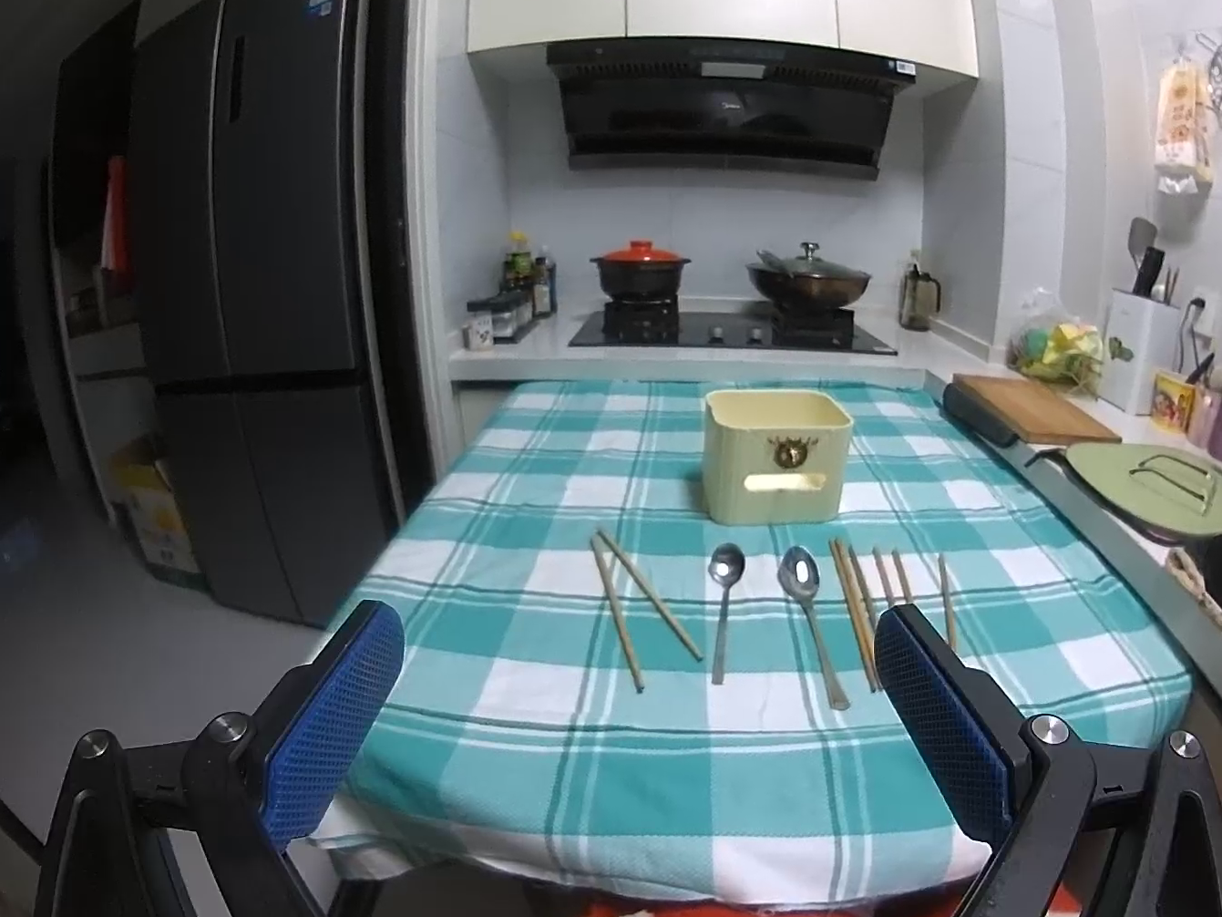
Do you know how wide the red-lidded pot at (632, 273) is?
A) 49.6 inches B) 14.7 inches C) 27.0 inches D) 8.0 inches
D
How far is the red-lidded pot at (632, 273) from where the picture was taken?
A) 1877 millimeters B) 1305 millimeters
B
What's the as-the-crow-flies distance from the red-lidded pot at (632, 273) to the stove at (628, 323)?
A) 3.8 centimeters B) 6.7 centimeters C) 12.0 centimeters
C
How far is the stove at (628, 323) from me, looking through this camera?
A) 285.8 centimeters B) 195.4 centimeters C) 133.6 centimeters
C
